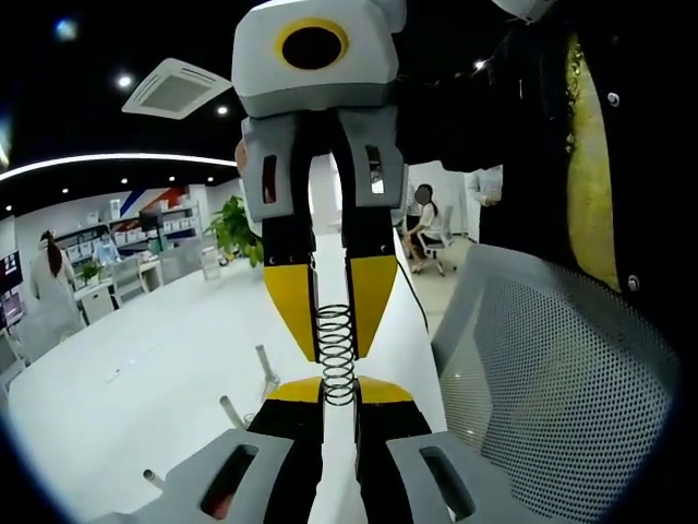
Q1. What is the depth value of pixel column 375, row 180?
A1. 3.8 inches

Q2. In terms of depth, which comes first from the camera: pixel column 504, row 297 or pixel column 533, row 352?
A2. pixel column 533, row 352

Q3. Depth to pixel column 428, row 388, please.
A3. 9.6 inches

Q4. Work out how far pixel column 189, row 311 is from the camera's viewpoint.
A4. 22.8 inches

Q5. Please report the distance between the lens and pixel column 387, row 100.
A5. 3.7 inches

Q6. For the log: distance between pixel column 504, row 297 and pixel column 387, row 100?
A6. 9.5 inches

